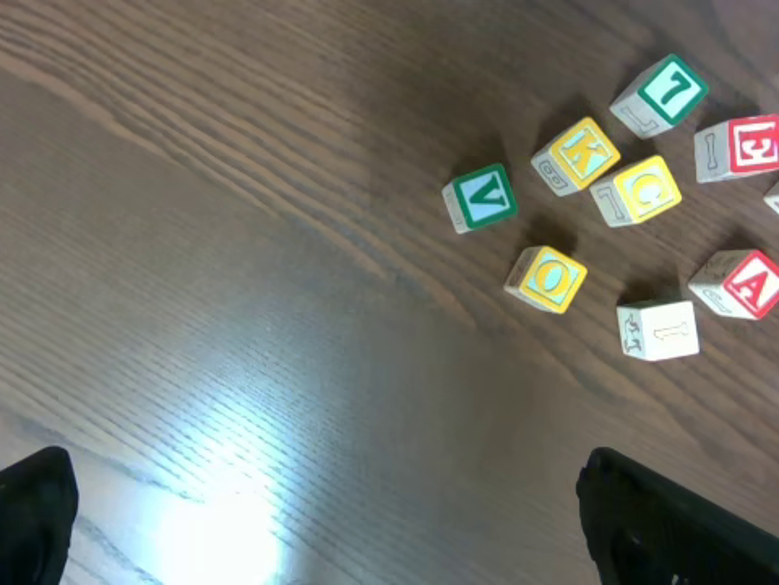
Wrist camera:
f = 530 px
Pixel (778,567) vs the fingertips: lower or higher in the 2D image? In the 2D image, pixel (778,567) appears lower than the fingertips.
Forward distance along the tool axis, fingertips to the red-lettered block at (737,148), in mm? About 226 millimetres along the axis.
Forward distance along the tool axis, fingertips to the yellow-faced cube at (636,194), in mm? About 217 millimetres along the axis.
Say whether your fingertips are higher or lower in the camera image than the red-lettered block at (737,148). In the camera image, the fingertips appear lower than the red-lettered block at (737,148).
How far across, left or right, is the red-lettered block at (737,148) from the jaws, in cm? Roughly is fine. Around 23 centimetres to the right.
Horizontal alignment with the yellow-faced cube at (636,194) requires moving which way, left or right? Confirmed: right.
